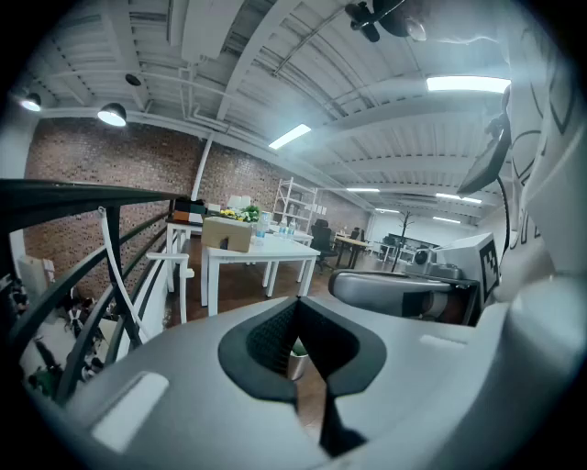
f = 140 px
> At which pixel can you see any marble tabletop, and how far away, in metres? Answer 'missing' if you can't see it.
missing
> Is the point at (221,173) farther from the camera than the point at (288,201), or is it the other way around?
The point at (288,201)
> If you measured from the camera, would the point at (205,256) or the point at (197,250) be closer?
The point at (205,256)
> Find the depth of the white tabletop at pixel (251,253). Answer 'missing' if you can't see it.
0.72 metres
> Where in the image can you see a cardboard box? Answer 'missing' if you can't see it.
(227,234)
